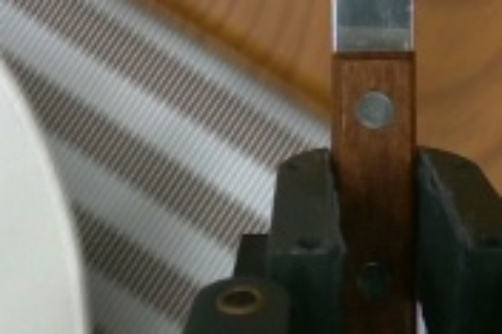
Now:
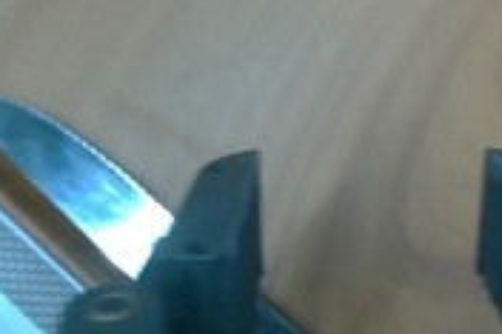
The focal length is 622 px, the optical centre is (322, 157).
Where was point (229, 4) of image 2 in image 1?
out of view
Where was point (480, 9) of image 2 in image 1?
out of view
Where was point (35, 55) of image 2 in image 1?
out of view
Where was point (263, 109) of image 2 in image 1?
out of view
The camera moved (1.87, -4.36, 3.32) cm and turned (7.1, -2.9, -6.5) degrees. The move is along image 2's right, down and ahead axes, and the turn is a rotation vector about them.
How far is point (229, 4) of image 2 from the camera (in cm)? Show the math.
Match in image 1: out of view, so can't triangulate
Depth ≈ 14.5 cm
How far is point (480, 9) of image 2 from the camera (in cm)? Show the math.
Match in image 1: out of view, so can't triangulate
Depth ≈ 14.3 cm
